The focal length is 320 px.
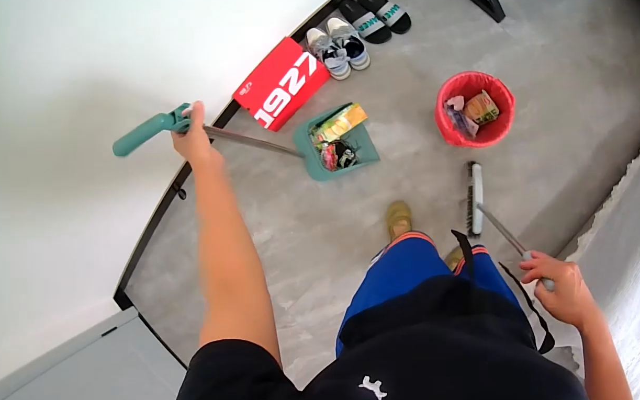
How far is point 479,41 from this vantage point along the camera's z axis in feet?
3.670

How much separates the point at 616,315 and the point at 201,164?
1.153 m

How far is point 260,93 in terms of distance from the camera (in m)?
1.258

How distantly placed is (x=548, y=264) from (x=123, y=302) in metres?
2.058

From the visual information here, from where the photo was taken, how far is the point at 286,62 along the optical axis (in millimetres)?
1220

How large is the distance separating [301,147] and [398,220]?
47.5 centimetres

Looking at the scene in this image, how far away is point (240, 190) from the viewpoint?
1447 millimetres

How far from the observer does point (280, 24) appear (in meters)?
1.241

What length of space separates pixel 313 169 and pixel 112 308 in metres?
1.504

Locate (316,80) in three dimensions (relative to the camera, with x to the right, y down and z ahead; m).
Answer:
(-0.024, -0.484, 1.238)

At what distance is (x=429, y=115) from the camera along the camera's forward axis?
1203mm

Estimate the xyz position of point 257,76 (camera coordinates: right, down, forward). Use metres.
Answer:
(-0.271, -0.519, 1.260)

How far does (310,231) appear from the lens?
1358mm

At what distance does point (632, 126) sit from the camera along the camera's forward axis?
3.118 feet

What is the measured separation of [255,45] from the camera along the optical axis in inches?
49.70

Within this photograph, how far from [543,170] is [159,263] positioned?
1.901m

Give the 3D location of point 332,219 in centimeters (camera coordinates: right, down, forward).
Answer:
(5.0, 7.9, 133.2)
